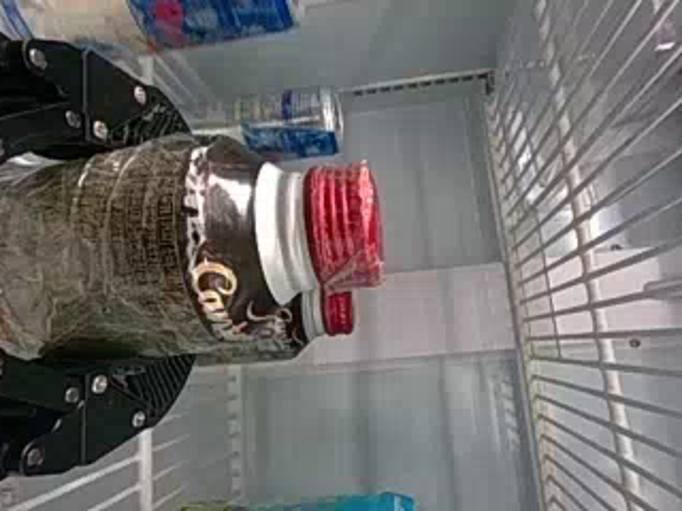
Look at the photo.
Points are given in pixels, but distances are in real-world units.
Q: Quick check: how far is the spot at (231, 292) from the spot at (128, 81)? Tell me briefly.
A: approx 3.0 in
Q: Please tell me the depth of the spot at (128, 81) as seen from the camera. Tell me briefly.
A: About 5.7 in from the camera.
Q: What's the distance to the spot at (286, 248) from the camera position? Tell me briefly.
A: 5.0 in from the camera.
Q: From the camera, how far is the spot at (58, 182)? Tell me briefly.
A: 5.2 in from the camera.
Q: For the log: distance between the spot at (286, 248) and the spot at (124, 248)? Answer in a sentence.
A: I get 1.7 in.
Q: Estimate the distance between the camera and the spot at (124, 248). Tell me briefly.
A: 4.8 in or so.
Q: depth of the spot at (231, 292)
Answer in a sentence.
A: The depth is 4.9 in.
